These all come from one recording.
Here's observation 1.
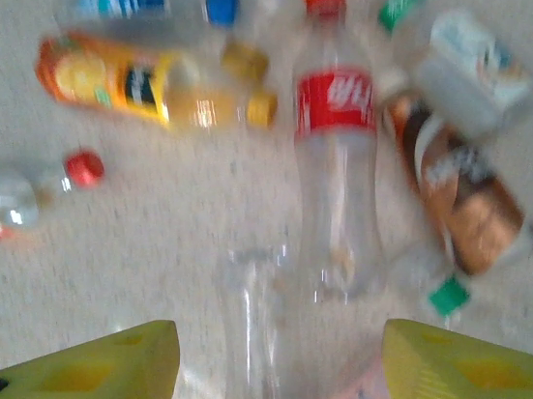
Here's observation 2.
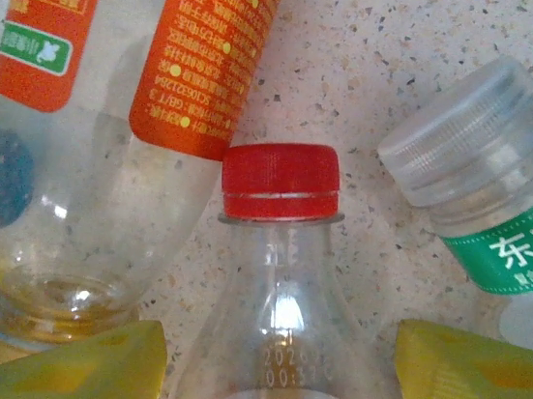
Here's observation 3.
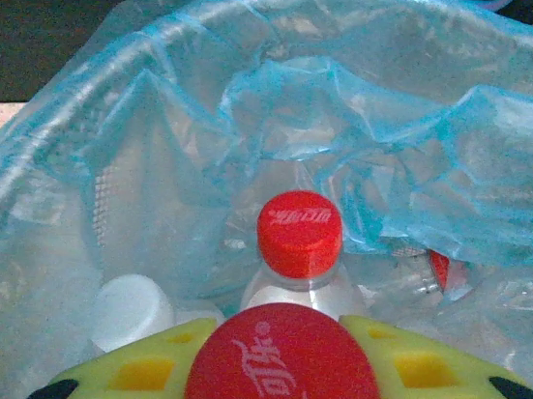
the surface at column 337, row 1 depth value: 5.2 in
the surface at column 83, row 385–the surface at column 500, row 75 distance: 6.7 in
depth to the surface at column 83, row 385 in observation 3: 2.4 in
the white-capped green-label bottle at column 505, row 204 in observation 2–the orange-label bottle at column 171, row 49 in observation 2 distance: 3.1 in
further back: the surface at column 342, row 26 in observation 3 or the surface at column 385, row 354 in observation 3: the surface at column 342, row 26 in observation 3
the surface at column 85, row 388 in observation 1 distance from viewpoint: 2.9 in
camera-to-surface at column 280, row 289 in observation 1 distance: 12.2 in
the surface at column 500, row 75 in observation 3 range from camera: 5.8 in
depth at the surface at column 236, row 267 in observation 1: 12.5 in
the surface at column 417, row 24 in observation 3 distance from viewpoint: 5.5 in
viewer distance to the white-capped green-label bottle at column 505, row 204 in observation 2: 3.3 in
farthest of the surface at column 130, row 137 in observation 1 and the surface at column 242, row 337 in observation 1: the surface at column 130, row 137 in observation 1
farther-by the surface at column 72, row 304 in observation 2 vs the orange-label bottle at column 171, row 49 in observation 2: 0.8 in
